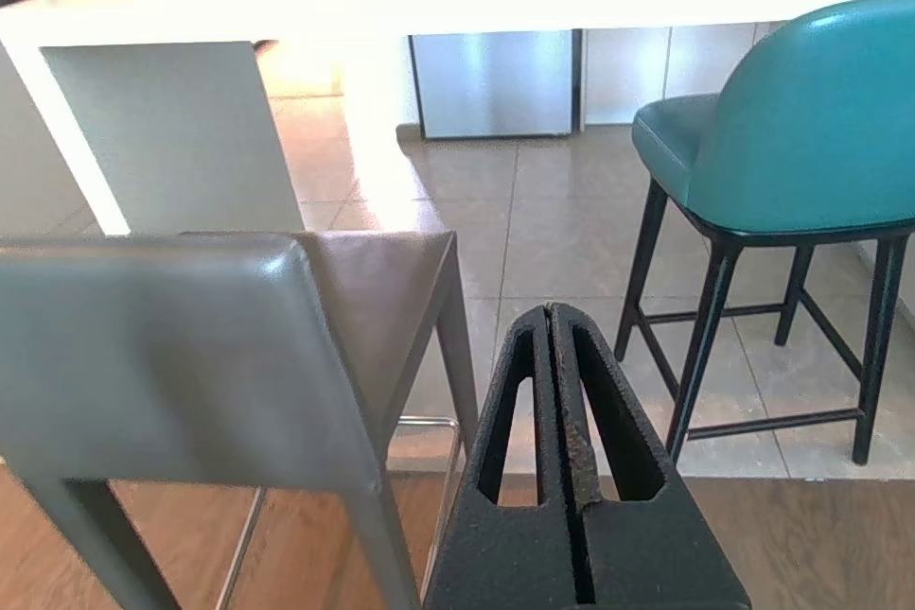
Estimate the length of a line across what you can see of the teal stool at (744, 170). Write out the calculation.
Physical size ≈ 47.5 cm
Edge pixels: (634, 119), (905, 246)
Apparent size = √((905 − 634)² + (246 − 119)²) = 299 px
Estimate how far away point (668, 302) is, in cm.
165.6
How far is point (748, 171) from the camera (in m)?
0.777
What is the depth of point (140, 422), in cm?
52.1
